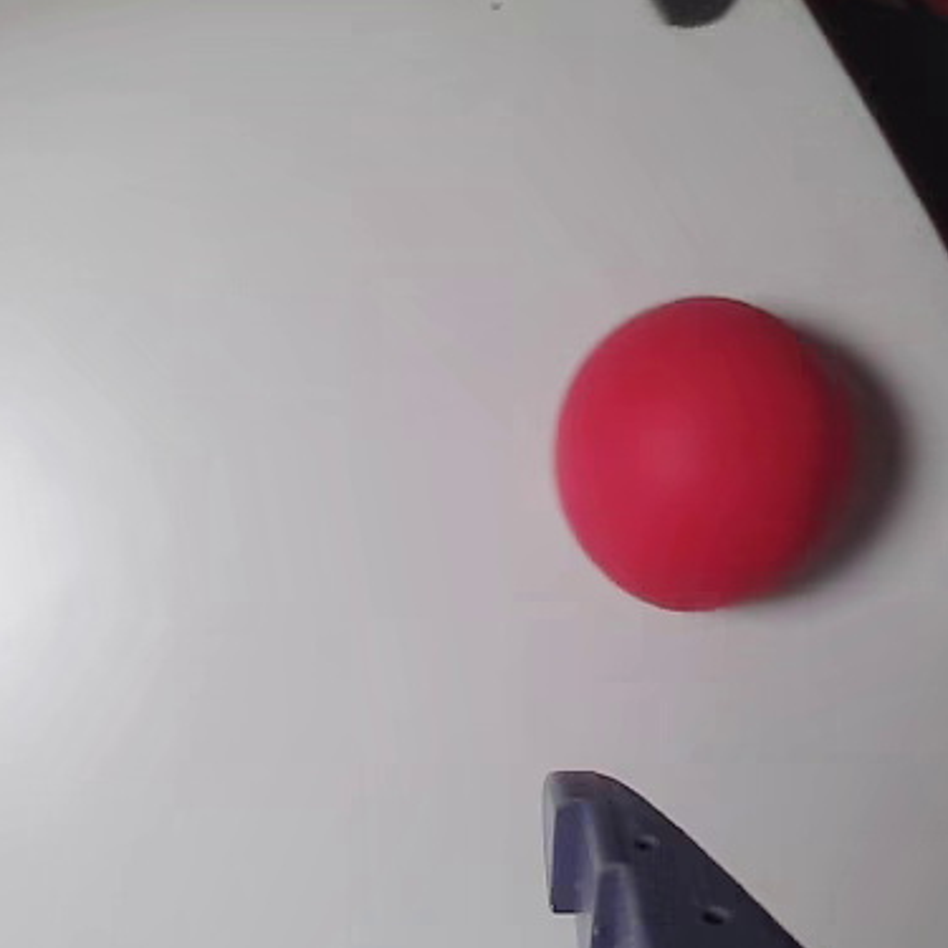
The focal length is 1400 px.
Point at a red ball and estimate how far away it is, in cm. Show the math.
Location: (704, 453)
Edges: (710, 299), (710, 610)
Span in the image = 610 − 299 = 311 px
Actual span ≈ 5.8 cm
Distance from the camera = focal length × actual span ÷ span in the image = 1400 × 5.8 ÷ 311 = 26.1 cm
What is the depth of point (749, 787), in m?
0.298
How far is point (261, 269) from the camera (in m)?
0.307
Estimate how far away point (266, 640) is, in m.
0.299
